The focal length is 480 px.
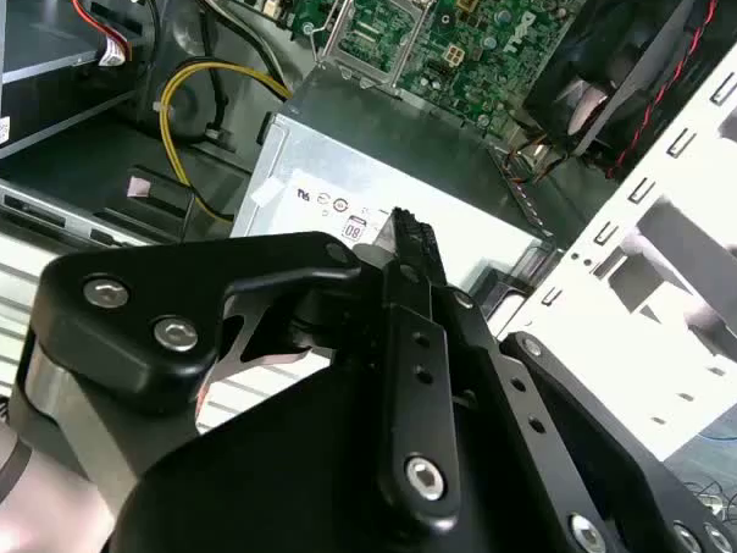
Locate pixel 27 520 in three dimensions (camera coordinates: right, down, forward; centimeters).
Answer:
(-26.6, 19.1, 37.5)

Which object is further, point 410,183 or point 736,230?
point 736,230

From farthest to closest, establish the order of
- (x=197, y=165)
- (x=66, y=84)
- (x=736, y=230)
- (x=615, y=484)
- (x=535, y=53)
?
(x=736, y=230)
(x=197, y=165)
(x=535, y=53)
(x=66, y=84)
(x=615, y=484)

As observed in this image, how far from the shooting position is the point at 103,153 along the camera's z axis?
291 mm

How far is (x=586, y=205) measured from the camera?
0.776ft

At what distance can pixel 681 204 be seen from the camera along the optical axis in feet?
1.219

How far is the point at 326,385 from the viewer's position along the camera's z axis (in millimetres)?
84

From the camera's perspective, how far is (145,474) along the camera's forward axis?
0.199ft

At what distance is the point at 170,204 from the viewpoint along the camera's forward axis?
0.227 meters

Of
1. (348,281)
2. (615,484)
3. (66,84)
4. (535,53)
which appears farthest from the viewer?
(535,53)

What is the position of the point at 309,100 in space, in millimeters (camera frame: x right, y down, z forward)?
(-29, -86, 236)

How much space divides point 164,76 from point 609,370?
469mm

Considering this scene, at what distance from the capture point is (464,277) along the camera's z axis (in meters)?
0.236

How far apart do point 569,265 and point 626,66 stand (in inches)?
3.47

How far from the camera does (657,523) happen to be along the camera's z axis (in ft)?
0.254

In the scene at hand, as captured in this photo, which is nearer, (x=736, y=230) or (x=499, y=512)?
(x=499, y=512)

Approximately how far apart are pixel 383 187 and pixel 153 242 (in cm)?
11.1

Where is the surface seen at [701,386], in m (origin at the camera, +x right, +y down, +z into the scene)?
(0.336, 0.111, 0.481)

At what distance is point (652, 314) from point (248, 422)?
0.420 m

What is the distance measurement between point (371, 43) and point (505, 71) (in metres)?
0.091

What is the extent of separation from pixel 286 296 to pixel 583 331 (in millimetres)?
412

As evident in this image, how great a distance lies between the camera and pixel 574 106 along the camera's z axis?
0.238 metres

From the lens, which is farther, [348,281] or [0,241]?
[0,241]
